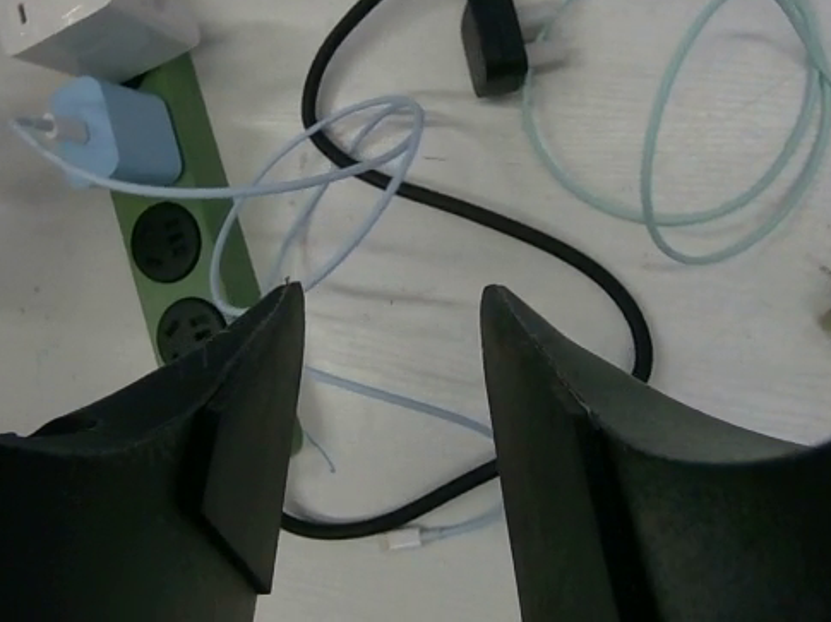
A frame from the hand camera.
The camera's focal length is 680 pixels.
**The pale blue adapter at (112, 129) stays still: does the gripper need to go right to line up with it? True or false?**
false

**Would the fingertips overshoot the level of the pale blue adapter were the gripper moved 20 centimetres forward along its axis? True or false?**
true

